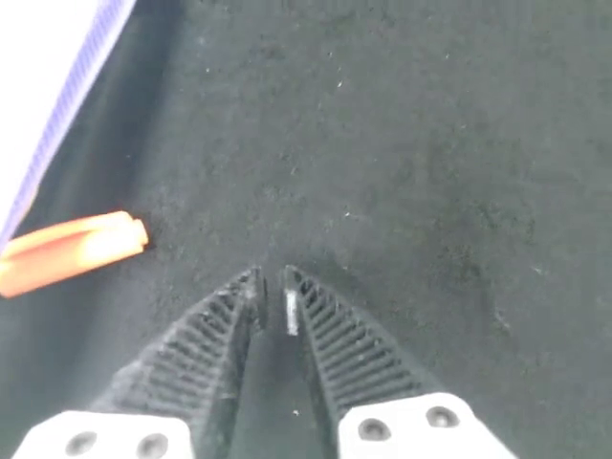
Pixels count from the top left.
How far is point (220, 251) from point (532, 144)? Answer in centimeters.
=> The distance is about 14.0 cm.
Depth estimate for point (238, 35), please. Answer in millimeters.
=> 162 mm or so.
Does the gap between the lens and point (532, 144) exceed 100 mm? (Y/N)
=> Y
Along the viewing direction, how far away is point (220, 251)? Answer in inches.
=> Depth: 6.0 in.
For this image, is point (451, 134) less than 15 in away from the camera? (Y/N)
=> Y
